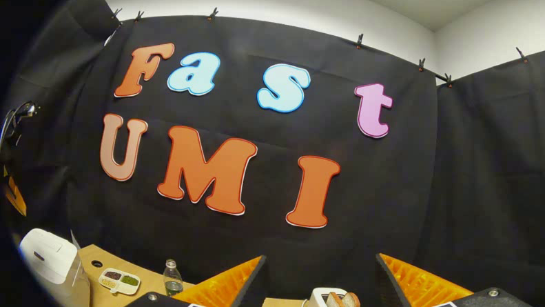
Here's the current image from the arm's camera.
Pixel x=166, y=68 and pixel x=366, y=270: which one is nearer to the camera?
[A] pixel x=366, y=270 [B] pixel x=166, y=68
A
How much deeper does pixel x=371, y=11 sit in the image than pixel x=311, y=305?
[A] 902 mm [B] 534 mm
A
Tell me how far it is between pixel x=371, y=11 and pixel x=166, y=68.
[A] 1743 mm [B] 2739 mm
A
camera to pixel x=204, y=67 distance pls
[A] 237 mm [B] 874 mm [C] 455 mm
B
What is the distance between the camera and pixel x=266, y=68?
[A] 6511 mm [B] 1715 mm [C] 880 mm [D] 3342 mm
C
What's the spatial distance between pixel x=366, y=270 and pixel x=311, y=305?
[A] 377 mm [B] 782 mm [C] 261 mm [D] 543 mm
A
How far is it from pixel x=266, y=68 over to pixel x=302, y=81?
[A] 170 mm [B] 85 mm
A
